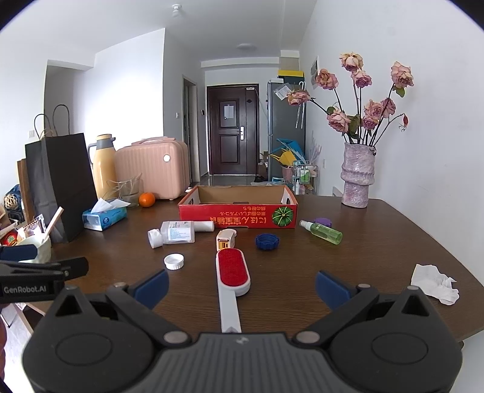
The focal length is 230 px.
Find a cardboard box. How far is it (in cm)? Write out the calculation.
Position in the image: (251, 206)
Edge pixels: (178, 207), (297, 206)
Apparent size = √((297 − 178)² + (207 − 206)²) = 119 px
True size ≈ 32.6 cm
Distance from the camera = focal length × true size ÷ apparent size = 230 × 32.6 ÷ 119 = 63.0 cm
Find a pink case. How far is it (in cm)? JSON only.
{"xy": [162, 157], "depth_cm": 81.4}
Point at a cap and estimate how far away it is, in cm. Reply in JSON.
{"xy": [174, 261], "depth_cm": 44.9}
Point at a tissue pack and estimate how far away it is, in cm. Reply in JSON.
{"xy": [98, 221], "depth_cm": 60.3}
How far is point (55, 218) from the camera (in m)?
0.434
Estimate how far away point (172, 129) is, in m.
3.182
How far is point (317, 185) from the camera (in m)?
2.352
